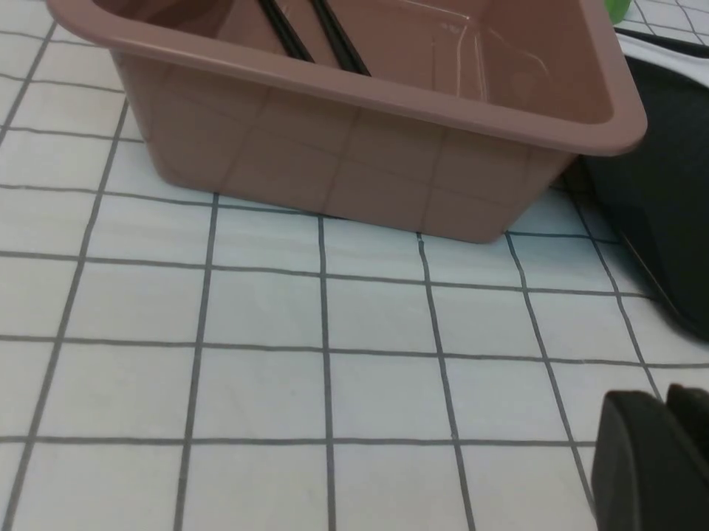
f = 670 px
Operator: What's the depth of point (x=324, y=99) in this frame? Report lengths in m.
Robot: 0.251 m
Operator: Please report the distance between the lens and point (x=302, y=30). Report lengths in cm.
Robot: 44.0 cm
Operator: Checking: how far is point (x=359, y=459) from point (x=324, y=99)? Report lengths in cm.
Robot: 13.2 cm
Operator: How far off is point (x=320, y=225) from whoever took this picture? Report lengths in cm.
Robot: 31.3 cm
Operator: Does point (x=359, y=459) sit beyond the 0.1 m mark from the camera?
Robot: Yep
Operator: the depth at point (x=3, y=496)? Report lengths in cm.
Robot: 20.7 cm
